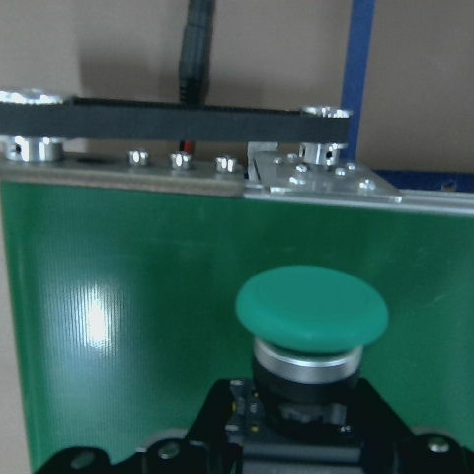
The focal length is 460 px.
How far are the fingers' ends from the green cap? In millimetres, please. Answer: 53
